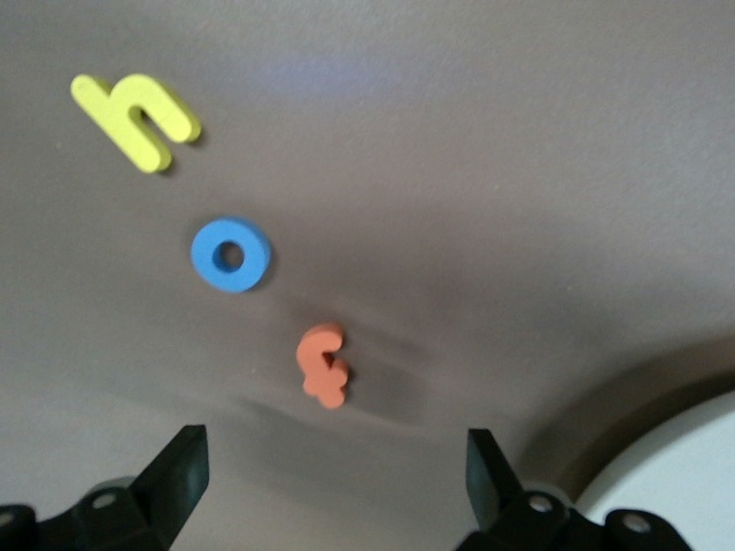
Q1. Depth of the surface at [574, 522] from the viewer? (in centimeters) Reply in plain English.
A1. The depth of the surface at [574, 522] is 10.3 cm.

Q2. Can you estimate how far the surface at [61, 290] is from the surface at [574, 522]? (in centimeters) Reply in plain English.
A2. The direct distance between the surface at [574, 522] and the surface at [61, 290] works out to 18.0 cm.

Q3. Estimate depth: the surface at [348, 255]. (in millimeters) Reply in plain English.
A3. In camera coordinates, the surface at [348, 255] has a depth of 153 mm.

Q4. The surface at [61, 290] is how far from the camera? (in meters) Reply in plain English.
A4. The range from the camera to the surface at [61, 290] is 0.163 m.

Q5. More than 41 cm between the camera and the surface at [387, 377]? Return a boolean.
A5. False

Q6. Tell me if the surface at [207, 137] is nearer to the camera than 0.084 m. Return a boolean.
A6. False

